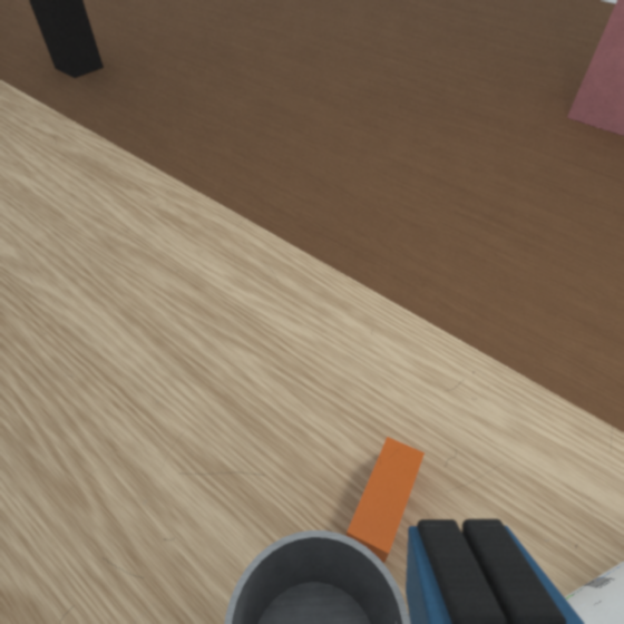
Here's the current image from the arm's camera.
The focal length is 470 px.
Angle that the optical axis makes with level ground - 49°
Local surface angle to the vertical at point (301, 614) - 90°
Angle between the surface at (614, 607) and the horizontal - 32°
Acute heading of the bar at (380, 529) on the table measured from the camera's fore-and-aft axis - 26°
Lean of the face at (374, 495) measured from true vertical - 90°
